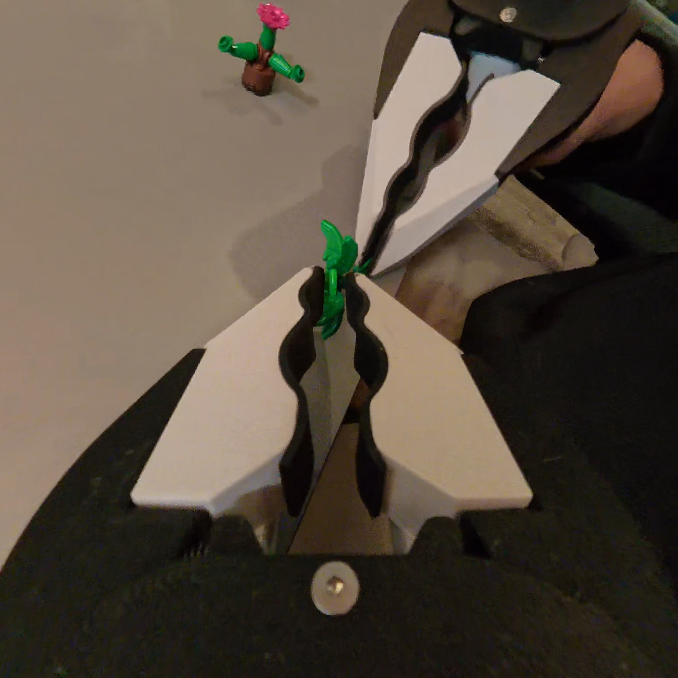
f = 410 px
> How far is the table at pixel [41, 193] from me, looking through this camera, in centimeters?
Looks like 14.5 cm.
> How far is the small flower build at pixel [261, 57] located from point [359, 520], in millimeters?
Somewhere around 209 mm.
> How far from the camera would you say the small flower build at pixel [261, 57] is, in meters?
Roughly 0.187 m.
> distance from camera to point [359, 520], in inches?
Estimated at 6.0 in.
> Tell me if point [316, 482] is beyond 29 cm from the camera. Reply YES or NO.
NO.
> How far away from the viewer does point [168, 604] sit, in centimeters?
Close to 5.1 cm.
